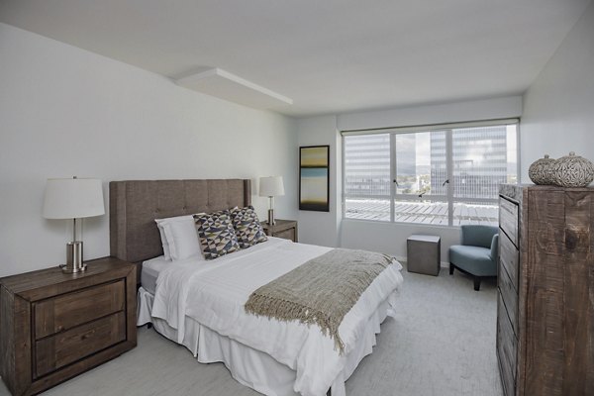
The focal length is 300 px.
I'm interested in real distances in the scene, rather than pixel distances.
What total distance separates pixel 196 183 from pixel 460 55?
2976mm

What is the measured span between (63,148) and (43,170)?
0.23 m

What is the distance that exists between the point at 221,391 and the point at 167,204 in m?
1.88

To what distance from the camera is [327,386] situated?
1666 mm

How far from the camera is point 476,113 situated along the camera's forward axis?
4277 millimetres

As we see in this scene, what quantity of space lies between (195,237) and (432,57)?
284 cm

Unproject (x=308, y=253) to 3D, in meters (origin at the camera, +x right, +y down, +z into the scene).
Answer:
(0.12, 0.57, 3.03)

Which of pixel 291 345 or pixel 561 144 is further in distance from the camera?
pixel 561 144

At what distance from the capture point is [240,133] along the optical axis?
14.0 feet

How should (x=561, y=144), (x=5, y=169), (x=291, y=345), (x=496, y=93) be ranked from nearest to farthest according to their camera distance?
(x=291, y=345), (x=5, y=169), (x=561, y=144), (x=496, y=93)

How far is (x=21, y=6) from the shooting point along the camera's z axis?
1924 mm

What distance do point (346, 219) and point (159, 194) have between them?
3377 millimetres

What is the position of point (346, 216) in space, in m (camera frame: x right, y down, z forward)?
(0.91, 0.34, 5.55)

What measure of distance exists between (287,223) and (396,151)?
7.24 ft

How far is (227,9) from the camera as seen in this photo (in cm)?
196

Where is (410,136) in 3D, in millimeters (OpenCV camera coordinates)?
(1862, -1016, 4922)

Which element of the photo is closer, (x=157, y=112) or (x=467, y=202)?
(x=157, y=112)

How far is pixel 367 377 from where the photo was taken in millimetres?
2115

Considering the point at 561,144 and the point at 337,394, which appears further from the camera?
the point at 561,144

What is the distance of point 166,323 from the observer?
8.41ft

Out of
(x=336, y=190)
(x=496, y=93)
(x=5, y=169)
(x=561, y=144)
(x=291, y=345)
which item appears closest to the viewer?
(x=291, y=345)

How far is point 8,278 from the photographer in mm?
2123

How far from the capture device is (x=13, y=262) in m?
2.21
